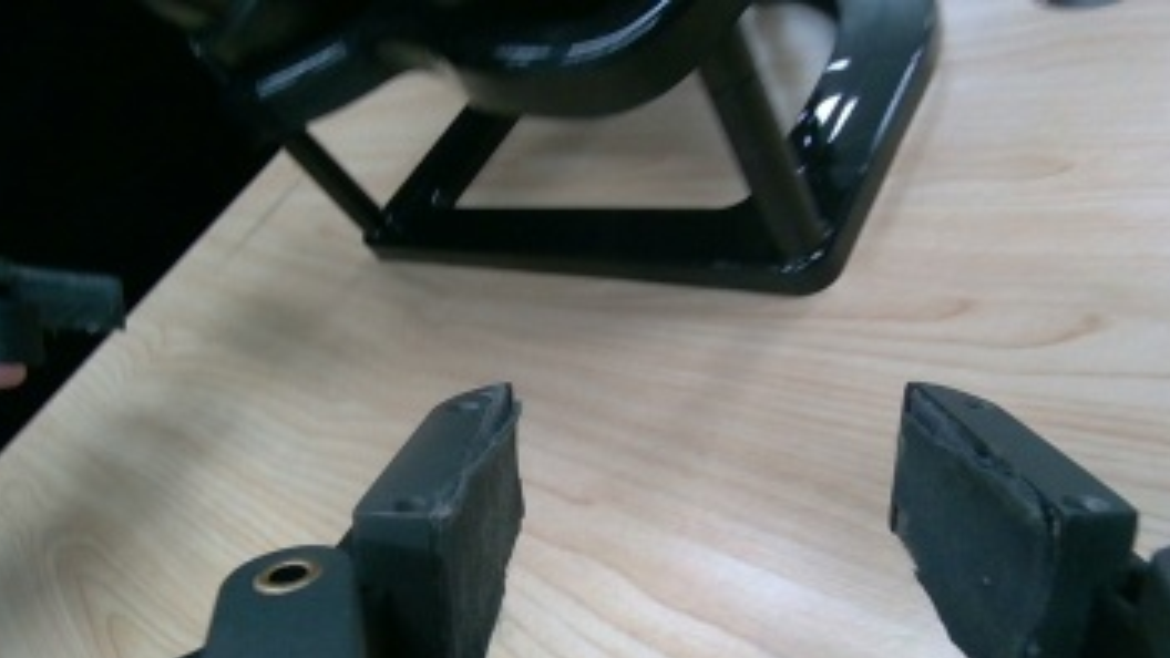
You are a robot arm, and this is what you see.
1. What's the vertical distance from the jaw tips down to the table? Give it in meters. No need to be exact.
0.09
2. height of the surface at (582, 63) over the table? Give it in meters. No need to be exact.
0.10
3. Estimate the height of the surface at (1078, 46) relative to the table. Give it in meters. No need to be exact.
0.00
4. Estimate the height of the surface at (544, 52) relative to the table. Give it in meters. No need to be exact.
0.10
